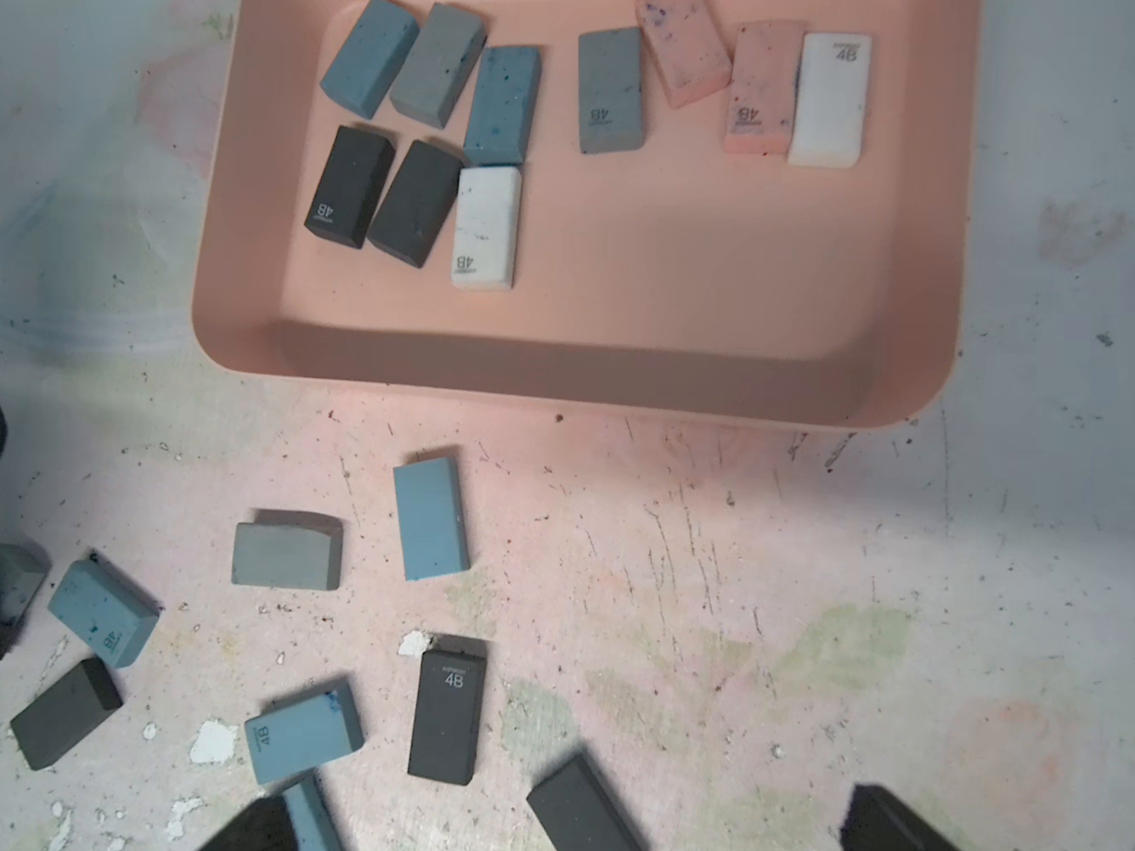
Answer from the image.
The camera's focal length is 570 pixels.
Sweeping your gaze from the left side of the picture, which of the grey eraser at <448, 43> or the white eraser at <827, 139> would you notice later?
the white eraser

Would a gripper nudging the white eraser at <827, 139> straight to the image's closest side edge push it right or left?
right

